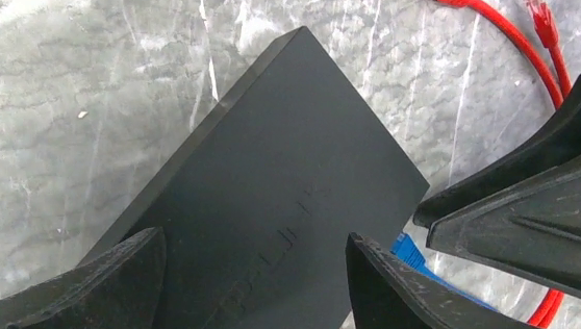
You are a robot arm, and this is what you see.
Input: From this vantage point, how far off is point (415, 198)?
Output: Approx. 21.2 cm.
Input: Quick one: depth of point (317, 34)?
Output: Approx. 21.6 cm.
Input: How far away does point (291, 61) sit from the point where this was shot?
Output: Approx. 17.5 cm.
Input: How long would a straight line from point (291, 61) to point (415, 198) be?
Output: Approx. 8.8 cm.
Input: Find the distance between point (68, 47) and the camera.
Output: Approx. 15.9 cm.
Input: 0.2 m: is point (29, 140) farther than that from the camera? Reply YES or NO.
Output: NO.
